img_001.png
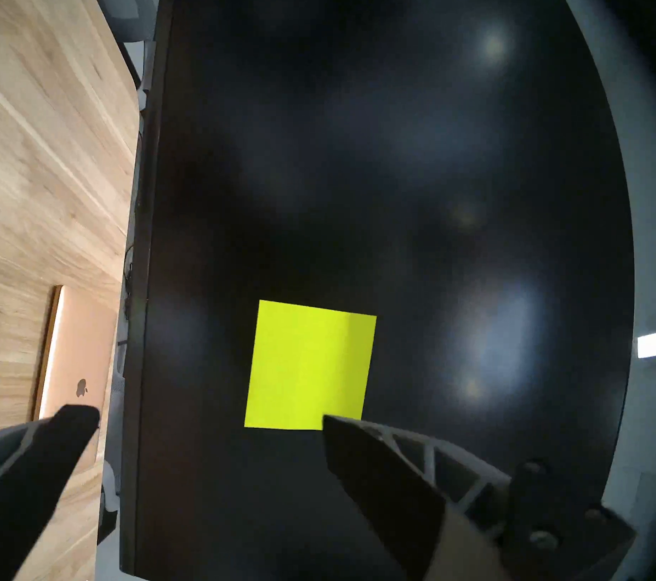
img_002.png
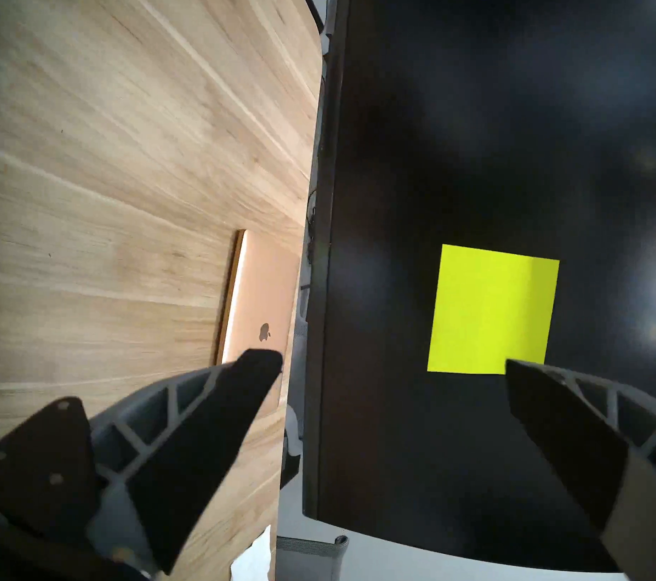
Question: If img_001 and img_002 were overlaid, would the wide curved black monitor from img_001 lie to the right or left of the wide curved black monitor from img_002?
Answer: left

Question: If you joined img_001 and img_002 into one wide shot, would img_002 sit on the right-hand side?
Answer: no

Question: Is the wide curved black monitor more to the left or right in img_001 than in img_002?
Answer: left

